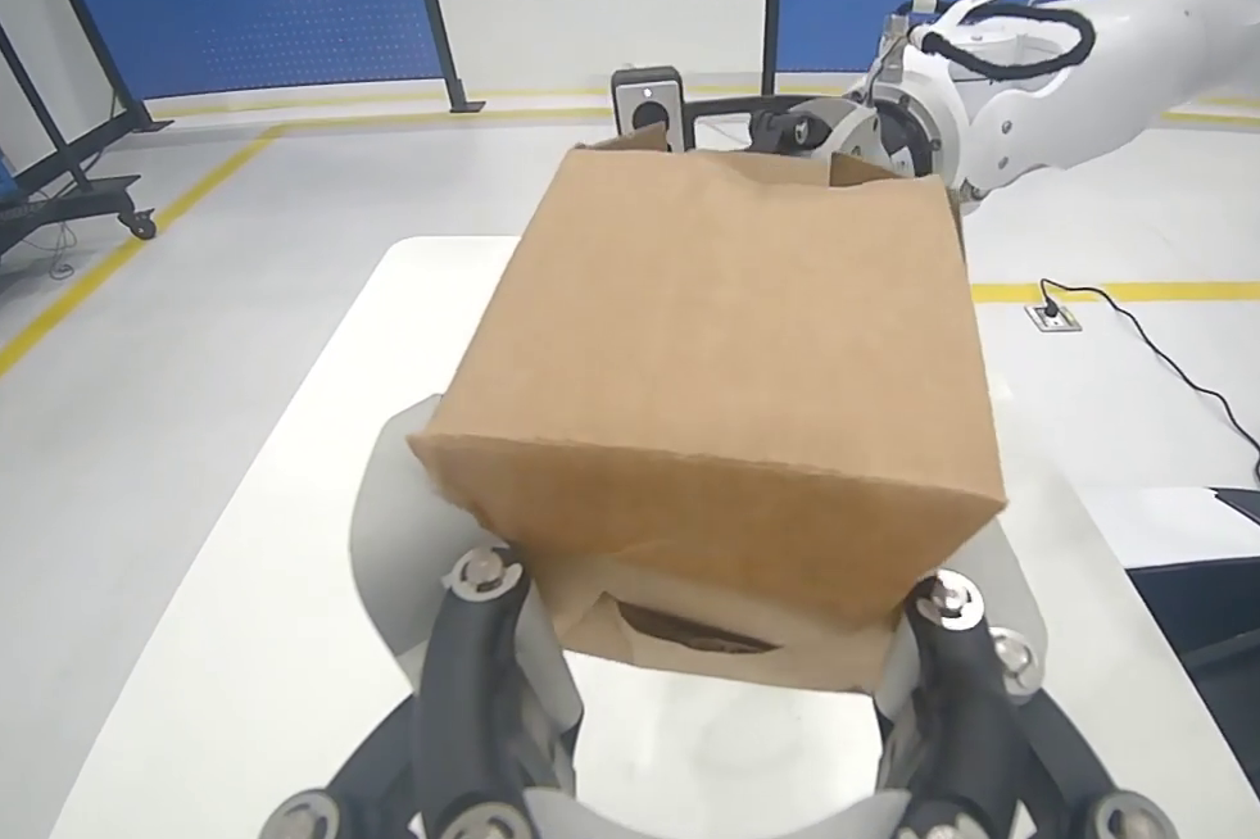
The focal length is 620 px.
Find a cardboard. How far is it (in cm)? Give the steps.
Location: (716, 391)
Opposite edges: (459, 365), (997, 453)
Size in the image = √((997 − 459)² + (453 − 365)²) = 545 px
True size ≈ 7.2 cm
Depth = focal length × true size ÷ size in the image = 620 × 7.2 ÷ 545 = 8.2 cm
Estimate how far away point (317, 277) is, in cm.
179.1
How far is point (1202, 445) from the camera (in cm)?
138.3
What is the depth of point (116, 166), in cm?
246.5
